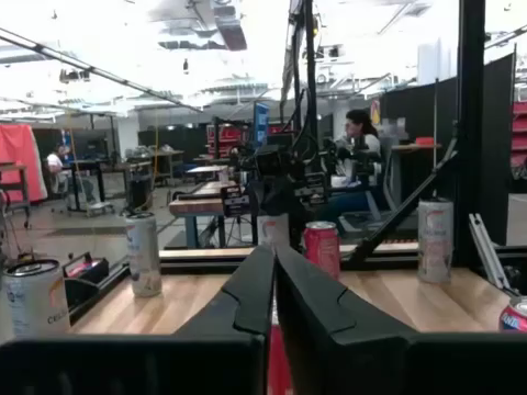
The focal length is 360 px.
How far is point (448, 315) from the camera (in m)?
0.540
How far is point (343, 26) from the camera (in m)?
4.646
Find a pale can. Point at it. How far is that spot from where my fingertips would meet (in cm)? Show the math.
Where the fingertips would meet: at (275, 262), depth ~ 11.0 cm
Pale can: at (434, 207), depth ~ 63.4 cm
Forward = object depth - fingertip depth = 63.4 - 11.0 = 52.4 cm
Right of the fingertips ~ 33.3 cm
Down from the fingertips ~ -0.6 cm
Total distance = sqrt(forward**2 + right**2 + down**2) = sqrt(52.4**2 + 33.3**2 + (-0.6)**2) = 62.1 cm
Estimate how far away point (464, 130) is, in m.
0.682
